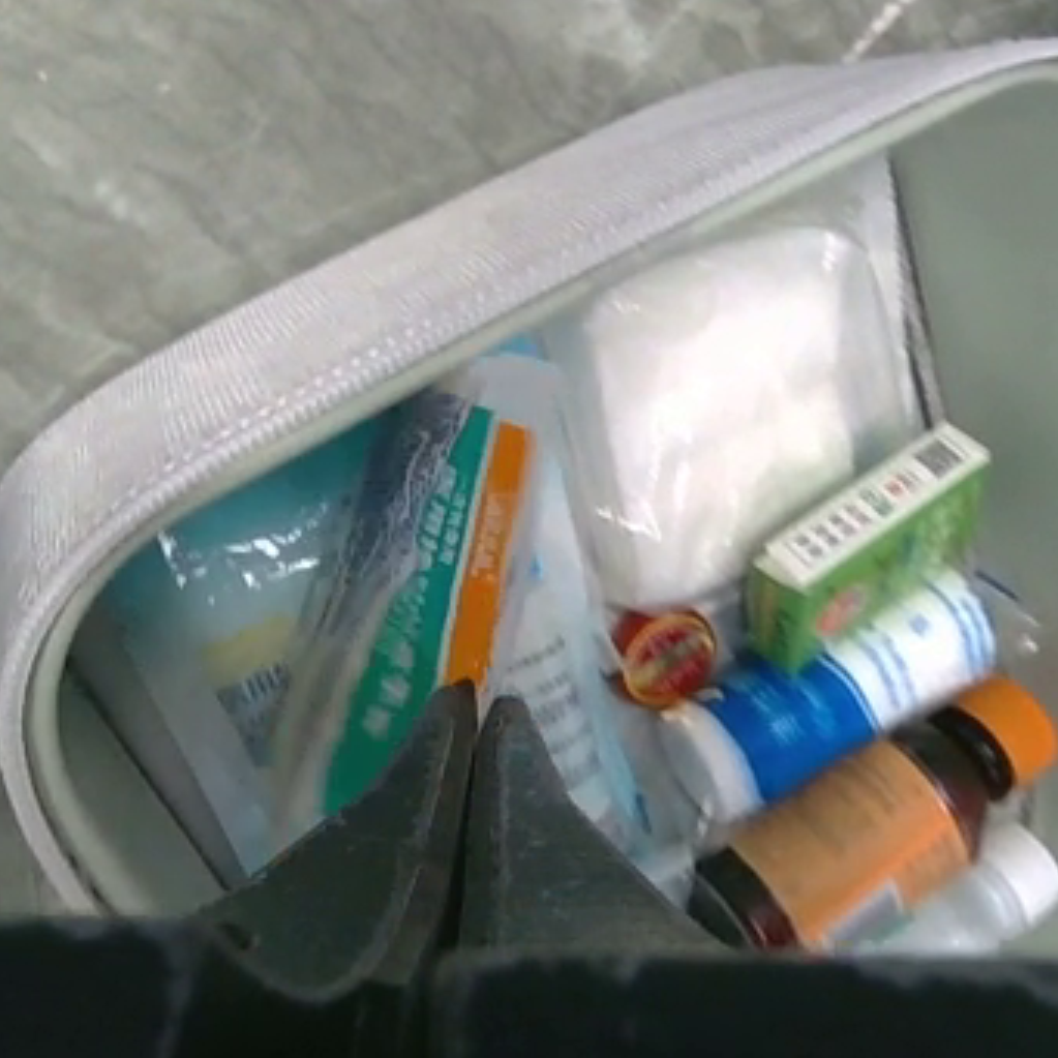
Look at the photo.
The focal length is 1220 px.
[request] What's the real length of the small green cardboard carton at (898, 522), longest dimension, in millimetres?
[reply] approximately 64 mm
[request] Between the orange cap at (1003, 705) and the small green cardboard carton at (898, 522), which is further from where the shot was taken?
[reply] the orange cap
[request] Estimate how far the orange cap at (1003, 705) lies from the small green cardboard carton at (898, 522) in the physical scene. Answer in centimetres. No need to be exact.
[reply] approximately 7 cm
